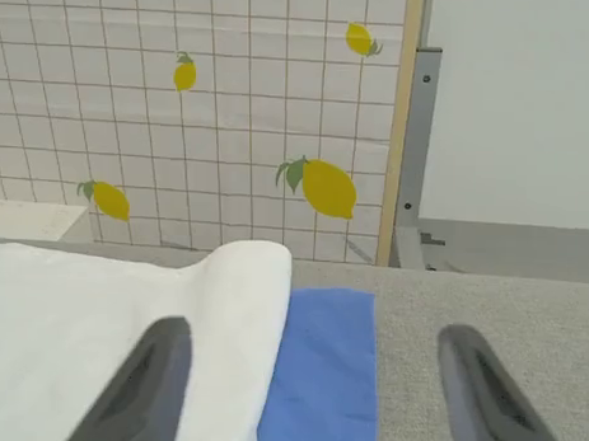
the camera and pixel (121, 55) less than 50 cm apart?
Answer:
No
Distance, pixel (536, 60) to pixel (182, 54) in cm? Just the number.
Answer:
53.3
I'm trying to figure out if pixel (396, 343) or pixel (182, 54) is closer to the camera. Which?
Answer:
pixel (396, 343)
How far is pixel (66, 261) from me, looking through this camera in cm? Just the number.
Answer:
41.3
Need depth of pixel (316, 78) from the camera. I need it in cm. Just the number.
Answer:
86.2
Is the distance from the camera to pixel (171, 291) smaller than the distance from the camera to pixel (536, 60)?
Answer:
Yes
Estimate the true distance between pixel (121, 55) and pixel (171, 291). I need it in cm. Just the number.
Answer:
58.5
How far apart, point to point, are pixel (316, 78) and pixel (396, 343) in cm? Just the number.
Answer:
57.8
